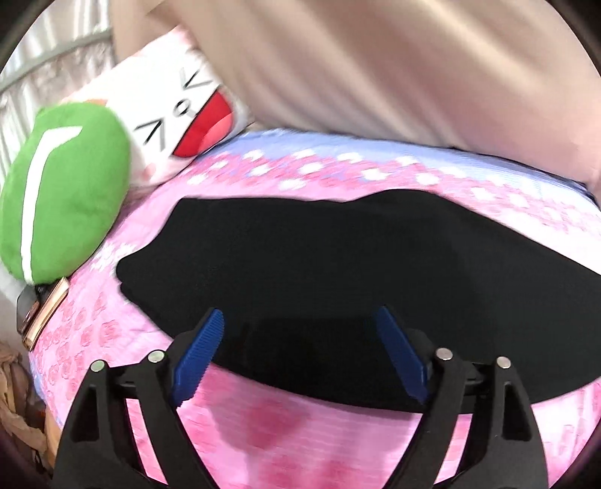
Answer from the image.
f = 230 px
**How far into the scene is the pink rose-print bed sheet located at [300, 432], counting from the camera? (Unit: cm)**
Looking through the camera, the pink rose-print bed sheet located at [300, 432] is about 11.5 centimetres away.

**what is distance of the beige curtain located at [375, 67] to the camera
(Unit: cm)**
The beige curtain located at [375, 67] has a depth from the camera of 29.5 centimetres.

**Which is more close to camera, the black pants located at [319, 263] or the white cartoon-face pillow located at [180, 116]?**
The nearer to the camera, of the black pants located at [319, 263] and the white cartoon-face pillow located at [180, 116], is the black pants.

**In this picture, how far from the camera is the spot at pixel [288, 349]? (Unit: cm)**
Looking through the camera, the spot at pixel [288, 349] is about 15.2 centimetres away.

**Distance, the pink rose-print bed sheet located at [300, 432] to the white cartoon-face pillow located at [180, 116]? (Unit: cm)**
The 3D distance between the pink rose-print bed sheet located at [300, 432] and the white cartoon-face pillow located at [180, 116] comes to 51.8 centimetres.

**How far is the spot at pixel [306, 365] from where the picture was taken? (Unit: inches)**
The spot at pixel [306, 365] is at a depth of 5.6 inches.

